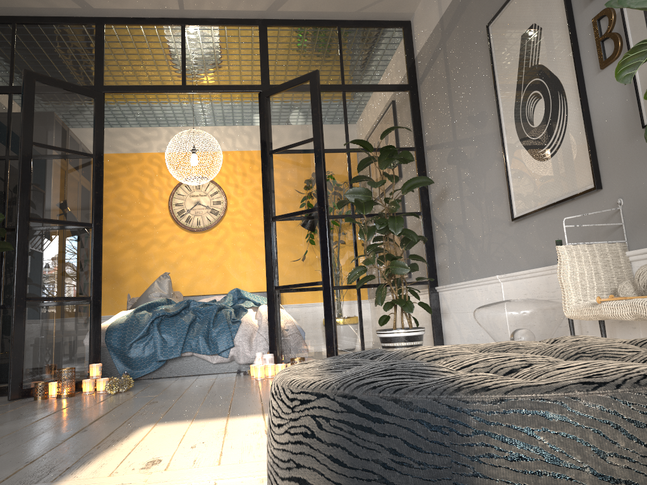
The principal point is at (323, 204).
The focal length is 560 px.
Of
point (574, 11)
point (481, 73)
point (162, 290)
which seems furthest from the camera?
point (162, 290)

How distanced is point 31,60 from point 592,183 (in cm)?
427

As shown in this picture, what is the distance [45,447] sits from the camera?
2100mm

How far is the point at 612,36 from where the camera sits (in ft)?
7.66

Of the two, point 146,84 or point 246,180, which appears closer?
point 146,84

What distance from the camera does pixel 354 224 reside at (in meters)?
4.62

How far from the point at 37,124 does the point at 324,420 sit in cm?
411

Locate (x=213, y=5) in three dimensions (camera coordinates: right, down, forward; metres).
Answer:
(-0.91, -1.65, 4.64)

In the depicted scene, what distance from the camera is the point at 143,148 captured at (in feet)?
23.6

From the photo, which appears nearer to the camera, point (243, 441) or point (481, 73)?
point (243, 441)

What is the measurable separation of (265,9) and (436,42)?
4.85 feet

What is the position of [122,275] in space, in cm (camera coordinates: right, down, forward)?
(-246, 87, 685)

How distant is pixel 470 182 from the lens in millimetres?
3877

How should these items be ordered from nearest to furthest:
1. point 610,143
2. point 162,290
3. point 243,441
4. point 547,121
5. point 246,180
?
1. point 243,441
2. point 610,143
3. point 547,121
4. point 162,290
5. point 246,180

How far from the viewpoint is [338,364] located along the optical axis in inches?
31.7

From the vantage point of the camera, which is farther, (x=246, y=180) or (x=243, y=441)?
(x=246, y=180)

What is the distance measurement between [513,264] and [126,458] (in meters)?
2.34

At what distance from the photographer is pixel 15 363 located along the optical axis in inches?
144

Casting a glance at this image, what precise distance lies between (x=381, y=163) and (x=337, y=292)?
44.6 inches

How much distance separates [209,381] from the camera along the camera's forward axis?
163 inches

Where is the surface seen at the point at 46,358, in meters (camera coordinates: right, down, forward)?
(-1.90, 1.06, 3.84)

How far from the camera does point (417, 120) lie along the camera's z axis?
16.0ft

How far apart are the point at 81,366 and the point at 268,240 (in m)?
1.64
